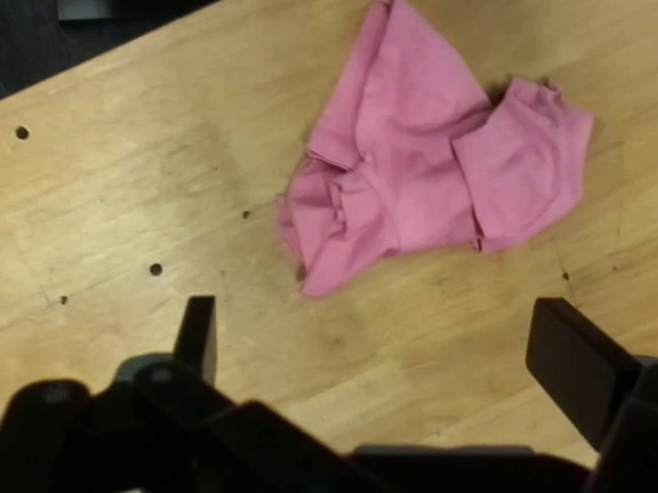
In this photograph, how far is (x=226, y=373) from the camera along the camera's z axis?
0.448 metres

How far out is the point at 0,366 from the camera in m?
0.409

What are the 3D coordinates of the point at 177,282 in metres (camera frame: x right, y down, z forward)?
(-0.113, 0.027, 0.427)

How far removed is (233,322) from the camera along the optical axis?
442mm

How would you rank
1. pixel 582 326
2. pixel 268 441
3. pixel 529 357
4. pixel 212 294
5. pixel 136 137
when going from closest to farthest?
pixel 268 441, pixel 582 326, pixel 529 357, pixel 136 137, pixel 212 294

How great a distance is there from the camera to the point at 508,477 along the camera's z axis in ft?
0.311

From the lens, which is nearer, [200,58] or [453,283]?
[200,58]

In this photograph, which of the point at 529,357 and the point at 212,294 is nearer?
the point at 529,357

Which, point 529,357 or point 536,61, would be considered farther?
point 536,61

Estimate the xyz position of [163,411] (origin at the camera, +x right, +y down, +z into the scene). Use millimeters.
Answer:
(-29, 29, 102)

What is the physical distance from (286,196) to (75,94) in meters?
0.165

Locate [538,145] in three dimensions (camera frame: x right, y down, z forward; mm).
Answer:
(144, -71, 425)

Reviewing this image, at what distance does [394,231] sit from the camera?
410 mm

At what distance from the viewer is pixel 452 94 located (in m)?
0.434

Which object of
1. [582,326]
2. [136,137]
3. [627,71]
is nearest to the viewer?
[582,326]

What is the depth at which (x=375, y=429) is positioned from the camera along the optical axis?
482 mm

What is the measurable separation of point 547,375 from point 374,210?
0.259 meters

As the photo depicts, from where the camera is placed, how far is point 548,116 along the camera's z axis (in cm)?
43.0

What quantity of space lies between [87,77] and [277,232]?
0.173 m

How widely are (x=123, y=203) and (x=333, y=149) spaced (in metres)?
0.156

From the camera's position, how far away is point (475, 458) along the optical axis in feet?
0.325

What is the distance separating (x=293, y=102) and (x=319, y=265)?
120 mm

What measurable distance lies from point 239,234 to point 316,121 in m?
0.101
